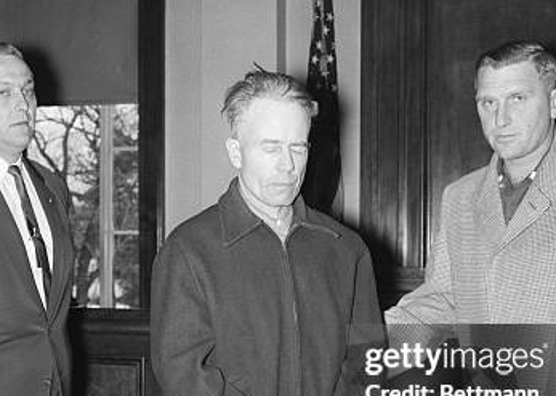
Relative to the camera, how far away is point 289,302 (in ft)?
5.82

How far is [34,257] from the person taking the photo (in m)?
2.36

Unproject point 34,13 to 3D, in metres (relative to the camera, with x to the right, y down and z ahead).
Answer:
(-1.50, -1.13, 5.99)

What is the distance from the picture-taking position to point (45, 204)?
8.16ft

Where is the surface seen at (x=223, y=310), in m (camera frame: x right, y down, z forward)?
(-0.10, 0.20, 1.73)

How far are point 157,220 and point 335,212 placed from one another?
89cm

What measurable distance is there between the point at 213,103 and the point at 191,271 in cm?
310

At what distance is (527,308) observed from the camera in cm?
185

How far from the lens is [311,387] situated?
70.2 inches

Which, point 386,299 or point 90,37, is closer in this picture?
point 386,299

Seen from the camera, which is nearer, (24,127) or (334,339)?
(334,339)

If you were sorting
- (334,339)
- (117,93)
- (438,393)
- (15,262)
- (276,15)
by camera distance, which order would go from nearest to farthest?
(334,339) → (15,262) → (438,393) → (276,15) → (117,93)

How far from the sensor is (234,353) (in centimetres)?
173

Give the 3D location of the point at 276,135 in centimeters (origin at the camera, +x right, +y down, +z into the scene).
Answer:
(0, -11, 171)

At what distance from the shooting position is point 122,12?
5.83m

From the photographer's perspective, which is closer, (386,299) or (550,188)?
(550,188)

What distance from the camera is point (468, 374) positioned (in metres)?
2.03

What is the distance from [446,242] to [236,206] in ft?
1.89

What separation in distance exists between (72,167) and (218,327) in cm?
537

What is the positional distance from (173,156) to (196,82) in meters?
0.38

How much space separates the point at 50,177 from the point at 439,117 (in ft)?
9.38

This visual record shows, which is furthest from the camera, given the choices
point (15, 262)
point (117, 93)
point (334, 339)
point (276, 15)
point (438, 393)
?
point (117, 93)

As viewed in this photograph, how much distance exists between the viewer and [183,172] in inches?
189
